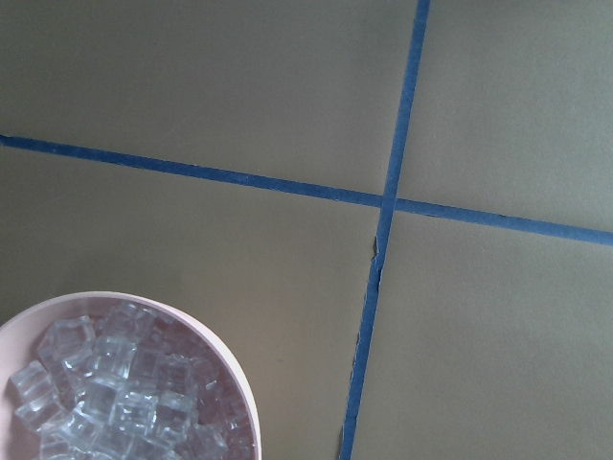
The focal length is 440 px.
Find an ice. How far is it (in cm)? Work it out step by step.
Position in the image: (113, 352)
Opposite edges: (93, 351), (130, 360)
Apparent size = √((130 - 93)² + (360 - 351)²) = 38 px
Actual size ≈ 2.6 cm
Distance from the camera = focal length · actual size / apparent size = 440 · 2.6 / 38 = 30.1 cm
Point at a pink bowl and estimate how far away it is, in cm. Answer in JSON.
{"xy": [20, 334], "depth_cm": 29.4}
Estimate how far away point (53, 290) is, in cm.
37.8
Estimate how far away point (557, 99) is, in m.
0.355
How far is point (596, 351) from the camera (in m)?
0.340
